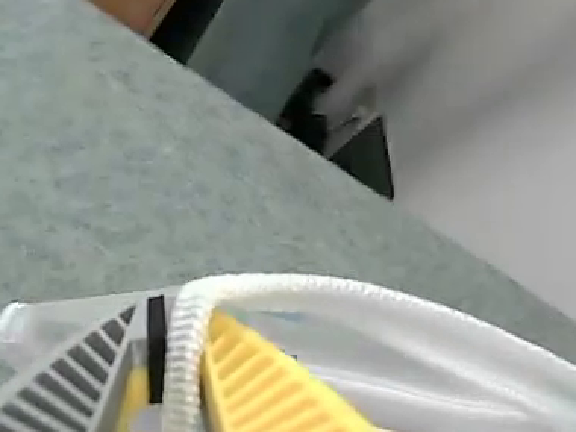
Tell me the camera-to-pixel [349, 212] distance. 634 mm.
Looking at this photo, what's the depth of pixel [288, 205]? 581 mm.
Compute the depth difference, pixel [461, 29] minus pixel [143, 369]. 1366 mm.
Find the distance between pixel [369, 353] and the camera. 179 mm.
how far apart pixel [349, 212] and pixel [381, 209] 51 mm.
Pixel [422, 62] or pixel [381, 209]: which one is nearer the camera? Pixel [381, 209].
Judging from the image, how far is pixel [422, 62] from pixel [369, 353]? 1433 mm.
